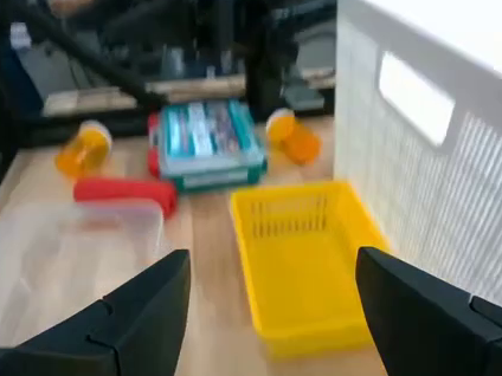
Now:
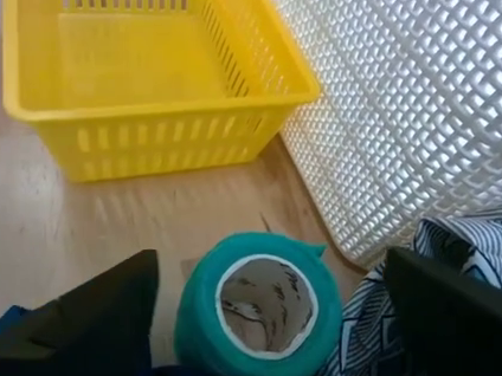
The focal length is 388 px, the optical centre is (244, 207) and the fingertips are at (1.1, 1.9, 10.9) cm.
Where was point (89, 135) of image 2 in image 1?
[289, 340]
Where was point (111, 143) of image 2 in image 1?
[299, 343]
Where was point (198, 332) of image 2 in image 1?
out of view
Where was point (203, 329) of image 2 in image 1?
out of view
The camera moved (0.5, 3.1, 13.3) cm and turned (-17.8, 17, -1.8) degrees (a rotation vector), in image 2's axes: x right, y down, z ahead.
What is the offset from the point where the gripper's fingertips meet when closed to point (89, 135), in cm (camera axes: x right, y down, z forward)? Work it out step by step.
Same point in image 1: (289, 340)
Lens distortion: small
With the camera's turn undone = (289, 340) rotated by (17.8, -17, 1.8) degrees = (170, 214)
Shift in x = 170 - 89 = 81 px
Pixels from centre = 170 - 244 = -74 px
Depth = (focal length * move right - pixels from centre * move ahead) / shift = (388 * 0.5 - (-74) * 13.3) / 81 = (194 - (-984.2)) / 81 = 1178.2 / 81 = 14.5 cm
Right of the camera = (x - centre x) * depth / focal length = (89 - 244) * 14.5 / 388 = -5.8 cm
Down from the camera = (y - centre y) * depth / focal length = (135 - 207) * 14.5 / 388 = -2.7 cm
From the fingertips = (right, down, depth) - fingertips = (-5.8, -2.7, 14.5) - (1.1, 1.9, 10.9) = (-6.9, -4.6, 3.6) cm
If I closed now, would that point be between the fingertips? no
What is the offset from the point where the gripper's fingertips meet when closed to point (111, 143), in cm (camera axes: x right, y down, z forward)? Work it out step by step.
Same point in image 1: (299, 343)
Lens distortion: small
With the camera's turn undone = (299, 343) rotated by (17.8, -17, 1.8) degrees = (180, 217)
Shift in y = 217 - 143 = 74 px
Pixels from centre = 217 - 207 = 10 px
Depth = (focal length * move down - pixels from centre * move ahead) / shift = (388 * 3.1 - 10 * 13.3) / 74 = (1202.8 - 133) / 74 = 1069.8 / 74 = 14.5 cm
Right of the camera = (x - centre x) * depth / focal length = (111 - 244) * 14.5 / 388 = -5.0 cm
Down from the camera = (y - centre y) * depth / focal length = (143 - 207) * 14.5 / 388 = -2.4 cm
From the fingertips = (right, down, depth) - fingertips = (-5.0, -2.4, 14.5) - (1.1, 1.9, 10.9) = (-6.1, -4.3, 3.6) cm
If I closed now, would that point be between the fingertips? no
